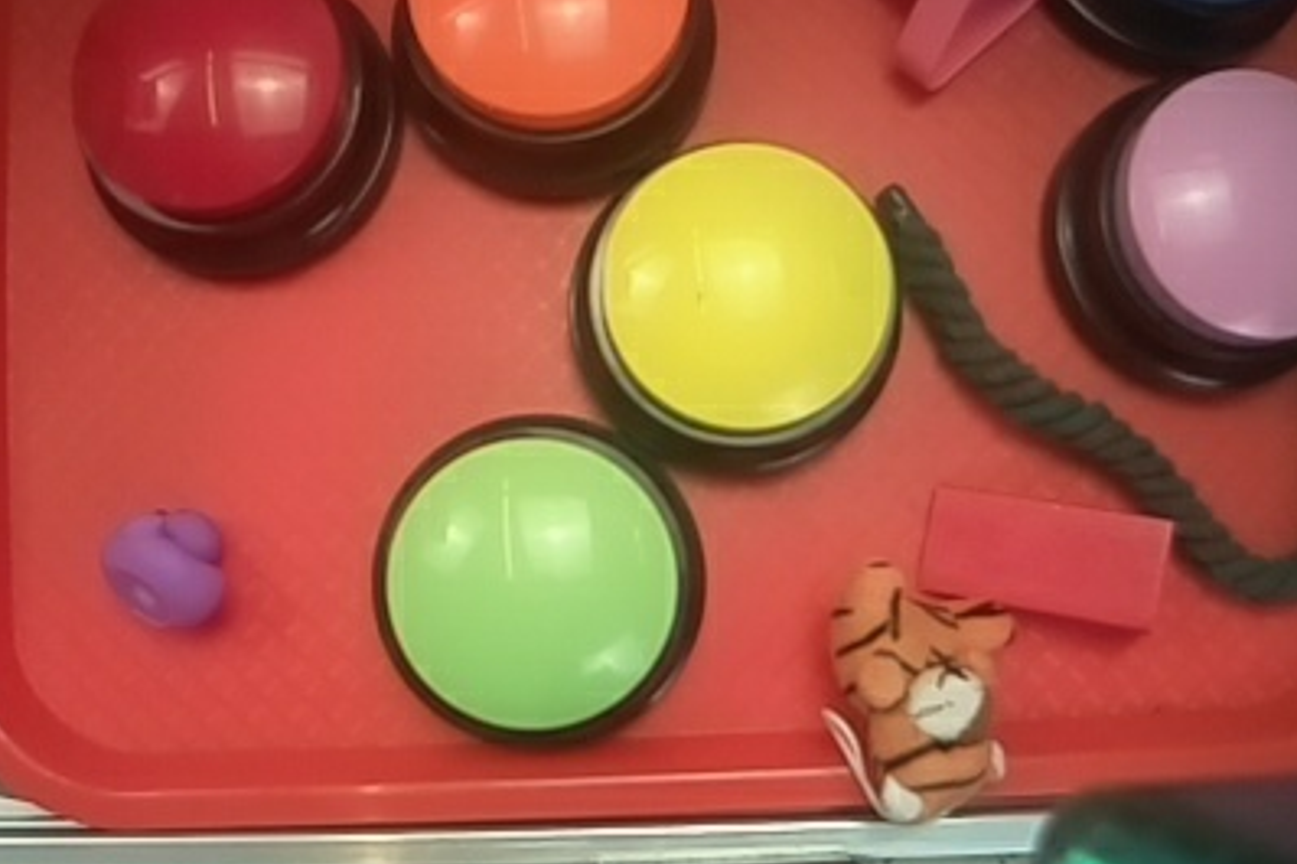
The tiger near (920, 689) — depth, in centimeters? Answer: 25.7 centimeters.
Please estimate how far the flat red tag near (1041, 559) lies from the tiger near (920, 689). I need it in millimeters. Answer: 57 millimeters.
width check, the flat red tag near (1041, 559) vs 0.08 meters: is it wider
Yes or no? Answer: No.
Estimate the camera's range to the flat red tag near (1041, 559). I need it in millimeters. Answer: 283 millimeters.
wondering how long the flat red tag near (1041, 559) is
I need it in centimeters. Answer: 6.2 centimeters.
